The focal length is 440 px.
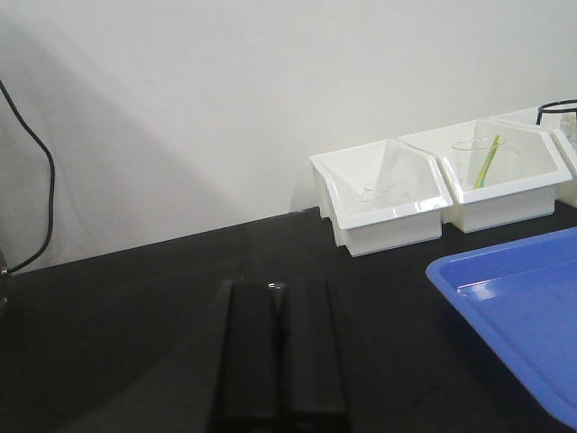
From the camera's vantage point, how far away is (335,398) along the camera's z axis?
0.07m

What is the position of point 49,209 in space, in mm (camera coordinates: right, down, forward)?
(-428, 22, 836)

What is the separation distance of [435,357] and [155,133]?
61.8cm

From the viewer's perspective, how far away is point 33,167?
0.82 m

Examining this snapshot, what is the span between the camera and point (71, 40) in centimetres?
77.2

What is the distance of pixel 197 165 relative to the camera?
0.84 metres

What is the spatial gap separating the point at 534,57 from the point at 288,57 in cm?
45.9

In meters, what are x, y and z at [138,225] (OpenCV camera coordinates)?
(-0.271, 0.055, 0.865)

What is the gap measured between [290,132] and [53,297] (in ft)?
1.61

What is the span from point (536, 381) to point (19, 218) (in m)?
0.86

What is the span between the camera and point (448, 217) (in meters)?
0.65

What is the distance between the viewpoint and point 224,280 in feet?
2.11

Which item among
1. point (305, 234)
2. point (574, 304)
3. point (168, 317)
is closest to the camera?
point (574, 304)

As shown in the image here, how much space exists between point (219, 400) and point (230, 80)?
2.555ft

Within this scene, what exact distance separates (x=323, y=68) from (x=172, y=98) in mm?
279

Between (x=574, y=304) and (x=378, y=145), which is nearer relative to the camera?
(x=574, y=304)

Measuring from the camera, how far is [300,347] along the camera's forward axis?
0.09 m

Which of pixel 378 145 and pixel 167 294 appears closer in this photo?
pixel 167 294

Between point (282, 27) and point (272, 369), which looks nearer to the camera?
point (272, 369)

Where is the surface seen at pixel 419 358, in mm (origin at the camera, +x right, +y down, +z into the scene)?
(126, 144, 400)

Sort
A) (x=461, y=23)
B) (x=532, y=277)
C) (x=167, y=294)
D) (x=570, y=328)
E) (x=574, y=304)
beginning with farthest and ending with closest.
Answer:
(x=461, y=23)
(x=167, y=294)
(x=532, y=277)
(x=574, y=304)
(x=570, y=328)

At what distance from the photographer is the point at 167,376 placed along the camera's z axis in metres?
0.08

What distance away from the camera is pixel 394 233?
61.3 cm
